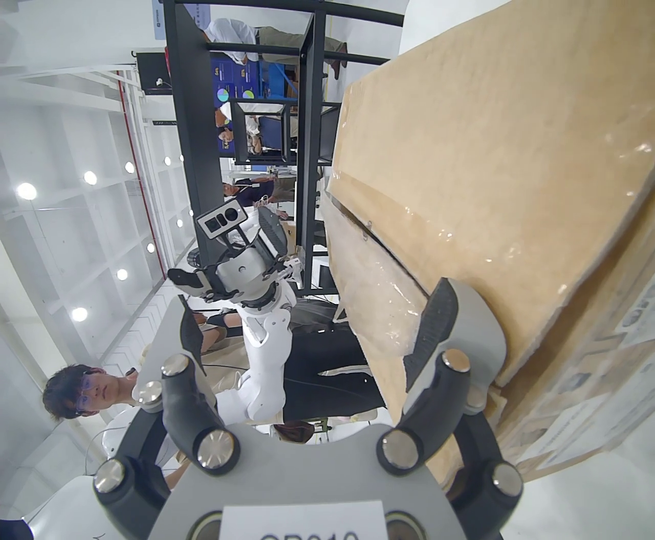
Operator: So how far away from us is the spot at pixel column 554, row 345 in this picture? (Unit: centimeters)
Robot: Depth: 6.8 cm.
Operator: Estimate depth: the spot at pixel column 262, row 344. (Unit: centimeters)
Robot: Around 44.7 cm.
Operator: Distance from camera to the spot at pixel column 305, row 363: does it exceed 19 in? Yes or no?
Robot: Yes
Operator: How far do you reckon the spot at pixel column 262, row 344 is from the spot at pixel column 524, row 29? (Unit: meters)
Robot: About 0.466 m.
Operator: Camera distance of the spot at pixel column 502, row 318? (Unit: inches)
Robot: About 3.2 in from the camera.
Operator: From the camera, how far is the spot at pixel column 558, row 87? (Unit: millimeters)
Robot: The spot at pixel column 558, row 87 sits about 60 mm away.
